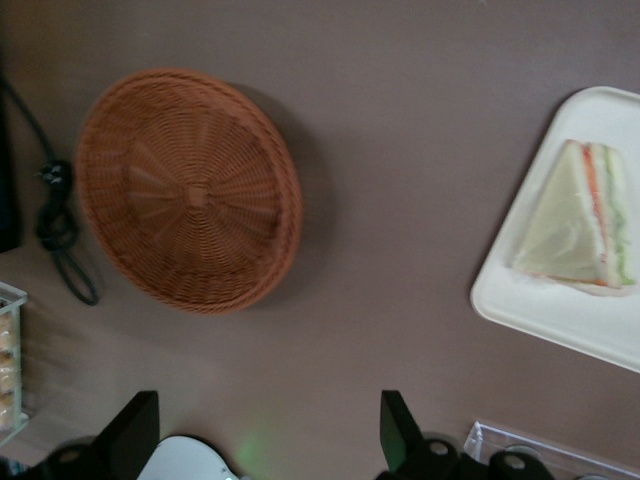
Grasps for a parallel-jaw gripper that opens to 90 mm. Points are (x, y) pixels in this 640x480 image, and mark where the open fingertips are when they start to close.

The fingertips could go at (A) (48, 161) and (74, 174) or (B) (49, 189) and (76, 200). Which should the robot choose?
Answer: B

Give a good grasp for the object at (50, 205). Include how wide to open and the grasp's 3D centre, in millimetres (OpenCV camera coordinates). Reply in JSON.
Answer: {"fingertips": [[37, 202], [77, 211]], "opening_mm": 70, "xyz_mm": [-388, -55, 563]}

